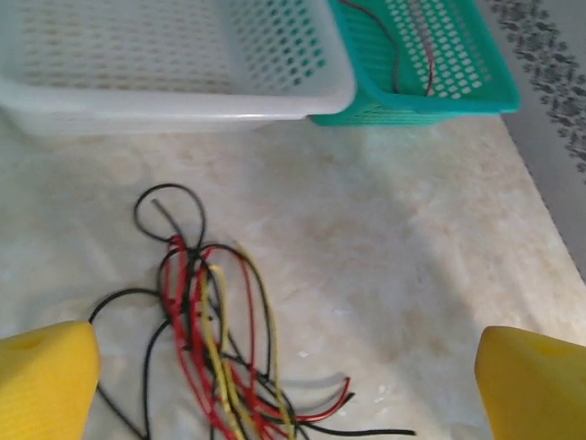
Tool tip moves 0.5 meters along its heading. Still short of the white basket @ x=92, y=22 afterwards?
No
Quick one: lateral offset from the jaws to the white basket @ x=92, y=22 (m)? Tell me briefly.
0.160 meters left, more or less.
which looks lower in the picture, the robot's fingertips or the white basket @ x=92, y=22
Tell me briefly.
In the picture, the robot's fingertips appear lower than the white basket @ x=92, y=22.
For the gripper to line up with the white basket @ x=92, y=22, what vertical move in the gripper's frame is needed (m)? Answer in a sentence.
Shift 0.033 meters up to line up.
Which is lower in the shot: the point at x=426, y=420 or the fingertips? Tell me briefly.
The point at x=426, y=420 is lower in the shot.
